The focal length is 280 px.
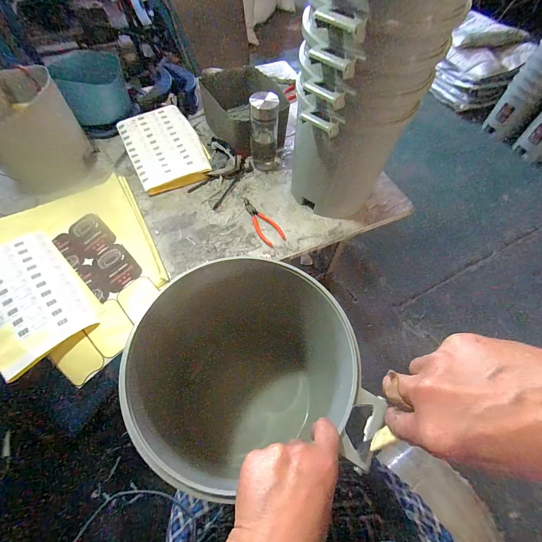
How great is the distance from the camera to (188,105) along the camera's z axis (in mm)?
909

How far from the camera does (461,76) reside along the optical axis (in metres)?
1.957

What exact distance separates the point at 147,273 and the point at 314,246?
0.382 meters

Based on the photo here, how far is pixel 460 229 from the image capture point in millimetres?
1585

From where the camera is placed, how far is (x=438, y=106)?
2.170 meters

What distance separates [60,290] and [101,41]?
2.015 m

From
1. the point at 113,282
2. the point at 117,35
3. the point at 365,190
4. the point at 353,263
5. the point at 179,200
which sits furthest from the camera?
the point at 117,35

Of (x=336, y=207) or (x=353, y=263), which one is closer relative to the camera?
(x=336, y=207)

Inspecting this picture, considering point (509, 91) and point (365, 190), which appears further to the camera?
point (509, 91)

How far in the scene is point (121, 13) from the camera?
1.724 metres

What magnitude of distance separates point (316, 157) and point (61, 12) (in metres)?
2.190

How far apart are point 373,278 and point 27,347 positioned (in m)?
1.236

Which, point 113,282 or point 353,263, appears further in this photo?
point 353,263

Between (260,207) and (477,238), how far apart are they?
1.378m

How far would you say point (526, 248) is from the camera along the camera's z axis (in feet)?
4.716

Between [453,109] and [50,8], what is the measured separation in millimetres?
2740

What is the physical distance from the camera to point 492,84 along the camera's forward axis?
1.839 metres

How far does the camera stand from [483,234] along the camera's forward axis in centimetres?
150.6

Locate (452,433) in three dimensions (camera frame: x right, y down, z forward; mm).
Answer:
(95, 86, 148)

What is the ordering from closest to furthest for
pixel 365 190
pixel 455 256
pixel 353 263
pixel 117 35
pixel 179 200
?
pixel 365 190
pixel 179 200
pixel 353 263
pixel 455 256
pixel 117 35

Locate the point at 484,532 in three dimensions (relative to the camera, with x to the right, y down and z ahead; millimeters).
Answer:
(338, 415, 448)

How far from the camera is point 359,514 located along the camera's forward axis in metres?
0.297

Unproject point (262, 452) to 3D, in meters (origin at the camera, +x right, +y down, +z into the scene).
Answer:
(-0.006, 0.143, 0.222)
